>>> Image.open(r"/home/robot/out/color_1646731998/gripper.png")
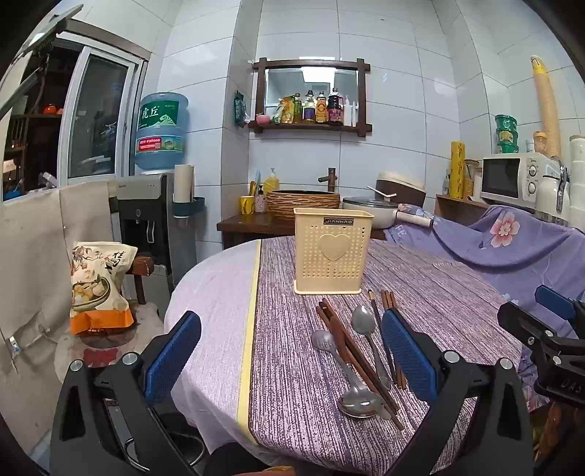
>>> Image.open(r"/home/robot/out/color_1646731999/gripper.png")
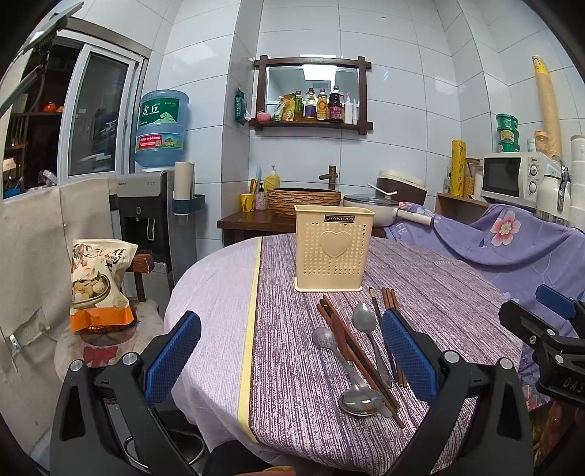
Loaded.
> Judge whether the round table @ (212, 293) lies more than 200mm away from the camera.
yes
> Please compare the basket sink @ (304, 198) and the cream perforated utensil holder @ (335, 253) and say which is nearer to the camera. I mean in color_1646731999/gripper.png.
cream perforated utensil holder
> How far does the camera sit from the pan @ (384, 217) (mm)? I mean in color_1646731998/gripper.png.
954
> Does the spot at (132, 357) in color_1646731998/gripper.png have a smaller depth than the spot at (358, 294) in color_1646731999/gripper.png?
yes
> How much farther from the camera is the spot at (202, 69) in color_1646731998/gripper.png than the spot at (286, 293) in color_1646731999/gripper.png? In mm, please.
466
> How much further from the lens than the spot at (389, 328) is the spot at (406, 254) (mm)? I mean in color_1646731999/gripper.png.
540
